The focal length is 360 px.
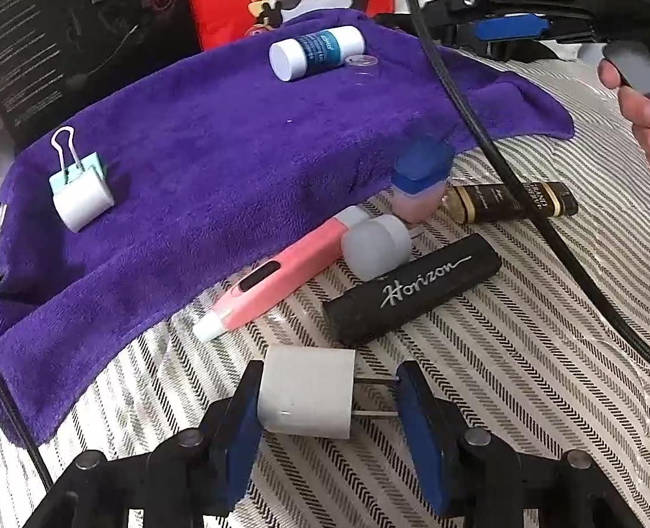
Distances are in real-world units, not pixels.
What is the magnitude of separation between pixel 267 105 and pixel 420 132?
5.11 inches

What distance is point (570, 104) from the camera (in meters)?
0.250

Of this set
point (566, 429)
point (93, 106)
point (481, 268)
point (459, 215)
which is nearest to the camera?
point (566, 429)

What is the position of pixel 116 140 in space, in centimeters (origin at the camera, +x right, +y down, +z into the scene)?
(-16.7, -10.0, 23.6)

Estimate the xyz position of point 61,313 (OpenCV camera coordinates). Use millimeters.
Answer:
(-104, 18, 110)

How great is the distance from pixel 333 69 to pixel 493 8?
0.162 meters

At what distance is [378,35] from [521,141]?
0.529ft

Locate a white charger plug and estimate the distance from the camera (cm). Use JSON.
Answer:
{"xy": [306, 392], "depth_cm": 9.7}

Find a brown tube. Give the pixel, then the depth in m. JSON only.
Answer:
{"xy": [511, 202], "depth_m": 0.162}

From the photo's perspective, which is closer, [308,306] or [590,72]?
[308,306]

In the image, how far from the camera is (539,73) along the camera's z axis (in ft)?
0.973

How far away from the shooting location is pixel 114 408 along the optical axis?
12.1 centimetres

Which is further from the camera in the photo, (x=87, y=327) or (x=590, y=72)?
(x=590, y=72)

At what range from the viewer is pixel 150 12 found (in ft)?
0.755

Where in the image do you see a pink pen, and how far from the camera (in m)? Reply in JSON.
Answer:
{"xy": [274, 277], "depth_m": 0.137}

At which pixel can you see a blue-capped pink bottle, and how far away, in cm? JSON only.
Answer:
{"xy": [421, 185], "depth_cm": 14.5}

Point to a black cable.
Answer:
(540, 225)

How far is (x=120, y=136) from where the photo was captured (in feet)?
0.781

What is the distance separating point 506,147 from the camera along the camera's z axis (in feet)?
0.663

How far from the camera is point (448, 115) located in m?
0.169

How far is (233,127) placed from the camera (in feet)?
0.744

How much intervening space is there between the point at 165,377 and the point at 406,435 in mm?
97

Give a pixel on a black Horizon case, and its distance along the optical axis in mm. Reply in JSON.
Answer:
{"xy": [413, 289], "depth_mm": 134}
